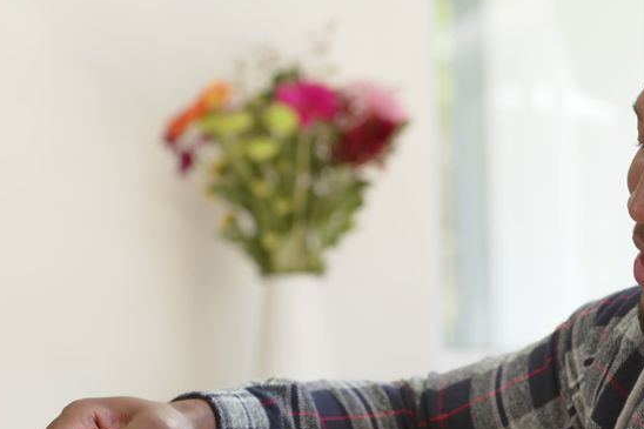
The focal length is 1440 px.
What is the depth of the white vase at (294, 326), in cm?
280.7
